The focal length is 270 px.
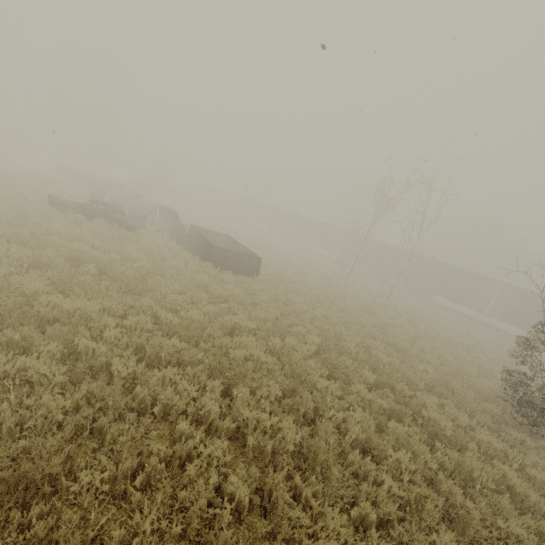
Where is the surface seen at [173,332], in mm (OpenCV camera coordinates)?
(-2686, 1626, 7379)

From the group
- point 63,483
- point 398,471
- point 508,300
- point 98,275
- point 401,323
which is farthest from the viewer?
point 508,300

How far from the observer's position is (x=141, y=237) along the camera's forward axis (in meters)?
14.6

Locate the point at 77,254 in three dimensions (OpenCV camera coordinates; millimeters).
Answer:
(-6460, -608, 9047)

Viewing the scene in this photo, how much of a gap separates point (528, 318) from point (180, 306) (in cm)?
3320

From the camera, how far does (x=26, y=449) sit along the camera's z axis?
3.46 m

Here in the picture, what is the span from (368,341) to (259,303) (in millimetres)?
4604

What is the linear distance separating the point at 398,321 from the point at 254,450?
13.8 metres

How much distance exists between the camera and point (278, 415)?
17.3 ft

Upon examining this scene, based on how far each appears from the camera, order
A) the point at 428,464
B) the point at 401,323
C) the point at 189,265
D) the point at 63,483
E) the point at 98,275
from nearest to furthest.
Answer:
the point at 63,483 < the point at 428,464 < the point at 98,275 < the point at 189,265 < the point at 401,323

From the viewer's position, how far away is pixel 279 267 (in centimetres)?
2048

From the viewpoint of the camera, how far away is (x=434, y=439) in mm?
6496

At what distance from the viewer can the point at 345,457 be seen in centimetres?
527

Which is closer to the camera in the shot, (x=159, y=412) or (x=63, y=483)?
(x=63, y=483)

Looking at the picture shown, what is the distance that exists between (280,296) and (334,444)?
765cm

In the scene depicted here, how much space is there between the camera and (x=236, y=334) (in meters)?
8.37

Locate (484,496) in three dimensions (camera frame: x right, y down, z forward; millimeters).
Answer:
(4218, 4438, 5410)

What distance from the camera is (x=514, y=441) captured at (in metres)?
7.51

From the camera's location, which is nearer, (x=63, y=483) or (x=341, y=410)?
(x=63, y=483)

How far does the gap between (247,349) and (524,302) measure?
32.0m

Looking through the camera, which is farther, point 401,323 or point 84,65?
point 84,65
